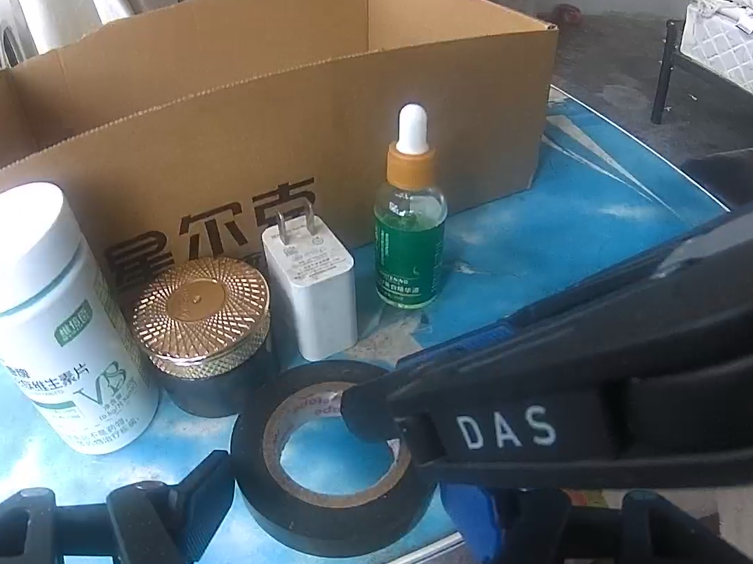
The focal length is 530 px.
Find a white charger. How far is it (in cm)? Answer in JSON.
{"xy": [312, 288], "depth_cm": 20.6}
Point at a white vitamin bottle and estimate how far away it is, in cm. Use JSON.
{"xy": [52, 323], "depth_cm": 16.1}
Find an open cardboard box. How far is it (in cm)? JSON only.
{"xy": [263, 92], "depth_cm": 20.1}
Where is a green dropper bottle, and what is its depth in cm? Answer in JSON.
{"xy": [410, 225], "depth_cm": 21.7}
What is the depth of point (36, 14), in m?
0.969
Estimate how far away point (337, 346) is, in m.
0.241
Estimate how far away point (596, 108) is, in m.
1.489
